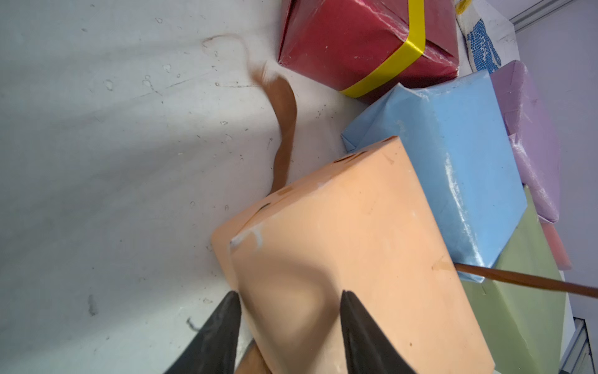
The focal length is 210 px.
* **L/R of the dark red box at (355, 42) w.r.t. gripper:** right
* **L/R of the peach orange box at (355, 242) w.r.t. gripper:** right
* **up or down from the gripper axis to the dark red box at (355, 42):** up
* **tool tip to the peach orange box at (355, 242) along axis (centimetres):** 1.8
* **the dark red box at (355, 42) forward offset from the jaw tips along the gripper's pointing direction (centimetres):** 10.7
